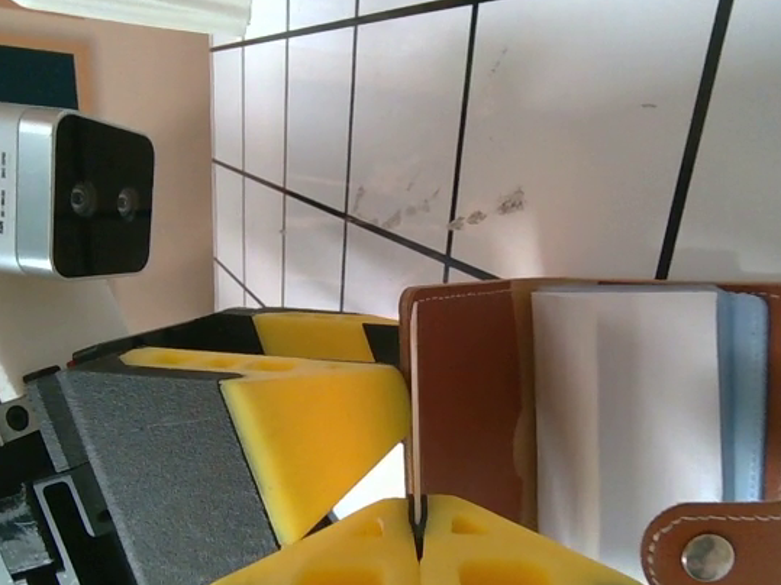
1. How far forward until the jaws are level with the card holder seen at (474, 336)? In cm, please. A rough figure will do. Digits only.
6
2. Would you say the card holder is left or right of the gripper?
right
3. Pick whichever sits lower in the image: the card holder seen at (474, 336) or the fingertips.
the fingertips
